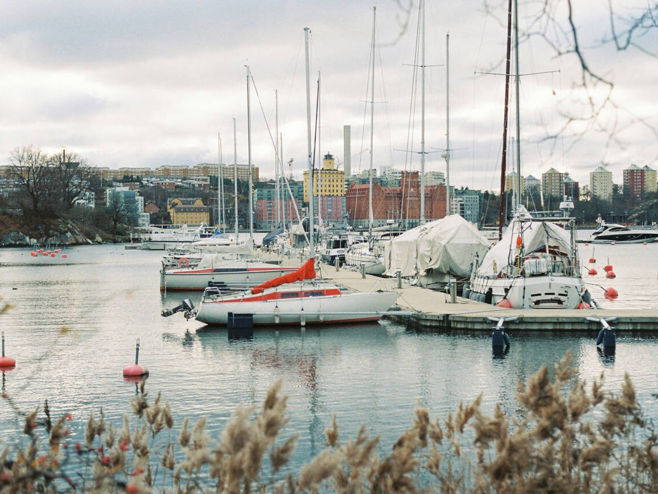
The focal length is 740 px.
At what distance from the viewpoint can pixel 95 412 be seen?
18.8 meters

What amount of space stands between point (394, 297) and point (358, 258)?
926 inches

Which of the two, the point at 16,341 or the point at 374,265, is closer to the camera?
the point at 16,341

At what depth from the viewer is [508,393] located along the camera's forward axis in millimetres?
19890

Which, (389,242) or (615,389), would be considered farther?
(389,242)

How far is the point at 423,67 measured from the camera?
5398 centimetres

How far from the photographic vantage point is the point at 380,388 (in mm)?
20619

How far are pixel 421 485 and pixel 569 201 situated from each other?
80.2 ft

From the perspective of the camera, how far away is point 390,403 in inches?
736

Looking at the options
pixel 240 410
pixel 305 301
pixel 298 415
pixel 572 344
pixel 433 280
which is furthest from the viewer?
pixel 433 280

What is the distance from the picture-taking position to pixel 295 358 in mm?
25509

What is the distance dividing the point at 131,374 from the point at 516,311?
15.5m

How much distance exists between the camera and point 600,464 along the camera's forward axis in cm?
703

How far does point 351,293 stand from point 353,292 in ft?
1.79

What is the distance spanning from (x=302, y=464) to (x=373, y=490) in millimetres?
8270

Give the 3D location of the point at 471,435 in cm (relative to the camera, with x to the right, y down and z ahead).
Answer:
(287, 380, 1487)

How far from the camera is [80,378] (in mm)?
22578

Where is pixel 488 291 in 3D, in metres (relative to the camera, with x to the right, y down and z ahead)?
(7.25, 2.03, 33.67)

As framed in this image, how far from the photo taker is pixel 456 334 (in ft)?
95.0

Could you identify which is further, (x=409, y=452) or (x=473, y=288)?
(x=473, y=288)

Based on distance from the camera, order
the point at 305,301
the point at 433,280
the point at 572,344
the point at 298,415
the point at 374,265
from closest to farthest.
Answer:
the point at 298,415
the point at 572,344
the point at 305,301
the point at 433,280
the point at 374,265

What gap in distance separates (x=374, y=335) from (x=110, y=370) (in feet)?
35.5

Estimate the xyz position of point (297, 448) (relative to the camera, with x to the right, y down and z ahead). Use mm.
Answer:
(-633, 4068, 14871)
